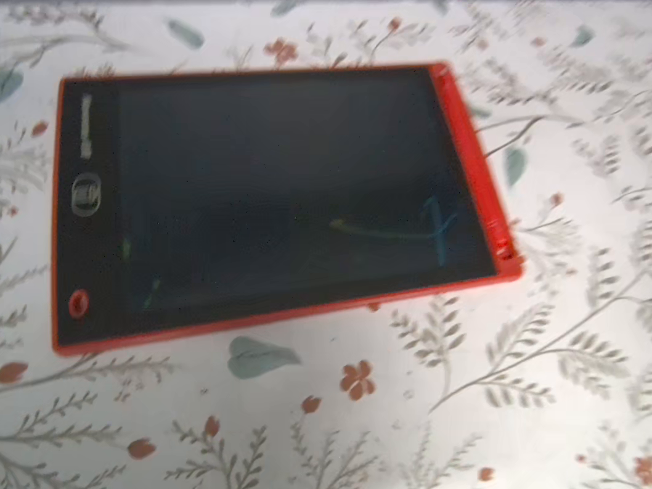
measured depth of the red tablet near (259, 195) - 213 millimetres
the red tablet near (259, 195) measured length - 225 millimetres
